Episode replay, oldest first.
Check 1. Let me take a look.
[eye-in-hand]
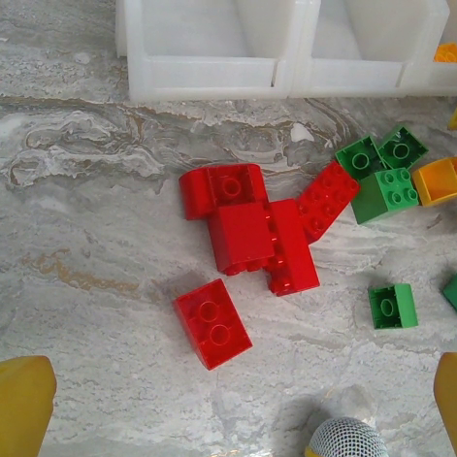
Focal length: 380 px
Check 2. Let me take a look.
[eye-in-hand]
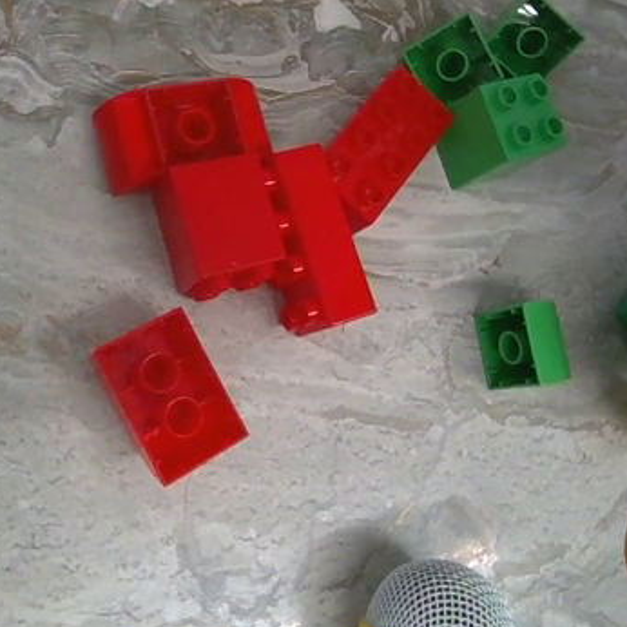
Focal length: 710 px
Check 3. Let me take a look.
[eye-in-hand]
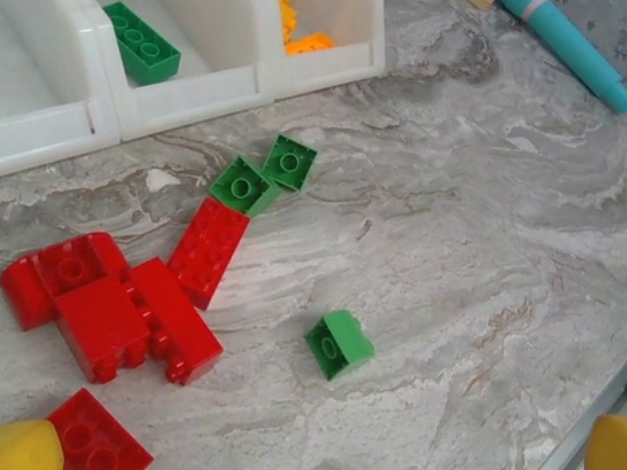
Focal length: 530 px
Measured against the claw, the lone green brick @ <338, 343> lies right.
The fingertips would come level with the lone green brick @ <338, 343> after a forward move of 7.0 inches.
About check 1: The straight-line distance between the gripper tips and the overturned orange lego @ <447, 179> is 11.5 inches.
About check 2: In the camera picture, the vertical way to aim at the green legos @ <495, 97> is up.
